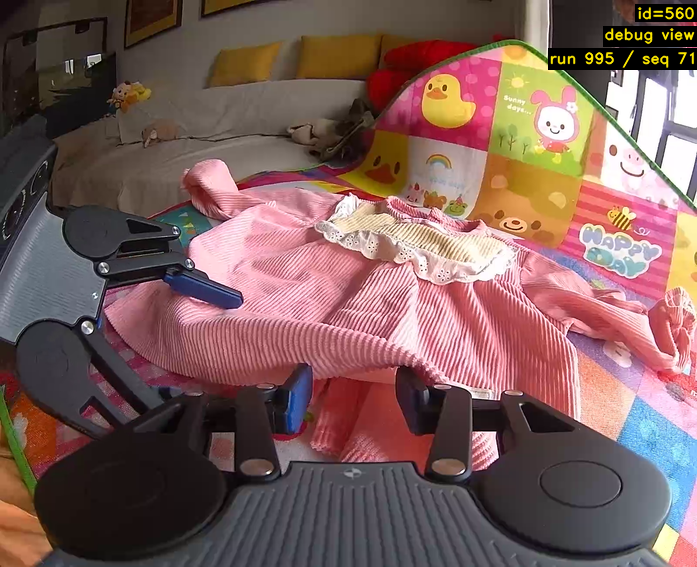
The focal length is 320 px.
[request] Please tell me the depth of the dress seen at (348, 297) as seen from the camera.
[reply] 27.2 cm
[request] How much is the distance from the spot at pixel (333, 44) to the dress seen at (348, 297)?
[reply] 146.6 cm
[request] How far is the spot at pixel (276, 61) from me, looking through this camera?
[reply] 132.8 cm
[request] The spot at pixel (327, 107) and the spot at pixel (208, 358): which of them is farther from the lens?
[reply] the spot at pixel (327, 107)
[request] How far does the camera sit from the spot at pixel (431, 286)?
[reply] 28.8 cm
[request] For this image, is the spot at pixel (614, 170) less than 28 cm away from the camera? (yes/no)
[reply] no
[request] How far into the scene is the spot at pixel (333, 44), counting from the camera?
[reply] 116.9 cm
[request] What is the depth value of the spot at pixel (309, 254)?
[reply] 31.6 cm
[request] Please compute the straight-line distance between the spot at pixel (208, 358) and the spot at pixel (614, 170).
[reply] 64.7 cm
